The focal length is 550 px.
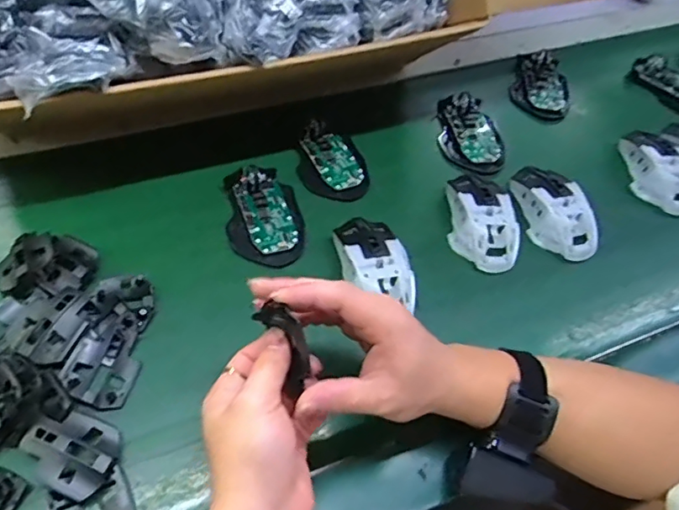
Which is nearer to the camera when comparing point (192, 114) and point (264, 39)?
point (264, 39)

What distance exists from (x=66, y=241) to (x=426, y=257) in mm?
335

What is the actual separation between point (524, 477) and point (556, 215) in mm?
265

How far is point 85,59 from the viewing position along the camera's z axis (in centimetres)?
40.7

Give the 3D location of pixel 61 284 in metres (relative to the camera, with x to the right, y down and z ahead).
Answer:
(-0.236, 0.025, 0.449)

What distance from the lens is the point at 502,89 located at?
0.68 meters

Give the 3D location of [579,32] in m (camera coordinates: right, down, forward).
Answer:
(0.364, -0.339, 0.854)

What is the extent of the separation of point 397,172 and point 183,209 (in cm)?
22.9

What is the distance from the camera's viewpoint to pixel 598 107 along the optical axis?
69.5 cm

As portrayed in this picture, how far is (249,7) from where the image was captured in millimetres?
467

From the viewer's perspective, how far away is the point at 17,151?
0.56m

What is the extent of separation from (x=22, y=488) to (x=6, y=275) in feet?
0.56

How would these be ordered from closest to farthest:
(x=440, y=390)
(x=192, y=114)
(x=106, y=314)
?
(x=440, y=390)
(x=106, y=314)
(x=192, y=114)

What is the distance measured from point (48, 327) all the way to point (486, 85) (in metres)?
0.56

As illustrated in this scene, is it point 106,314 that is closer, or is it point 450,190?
point 106,314

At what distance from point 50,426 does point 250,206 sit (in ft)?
0.84

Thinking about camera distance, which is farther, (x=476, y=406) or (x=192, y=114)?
(x=192, y=114)

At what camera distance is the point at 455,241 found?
1.781ft

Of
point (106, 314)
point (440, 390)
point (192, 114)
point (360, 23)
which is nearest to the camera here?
point (440, 390)

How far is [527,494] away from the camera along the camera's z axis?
0.41 meters

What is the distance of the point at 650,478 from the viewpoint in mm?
408

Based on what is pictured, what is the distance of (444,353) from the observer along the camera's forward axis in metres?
0.39

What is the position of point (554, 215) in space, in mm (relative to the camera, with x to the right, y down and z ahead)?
(213, -39, 558)
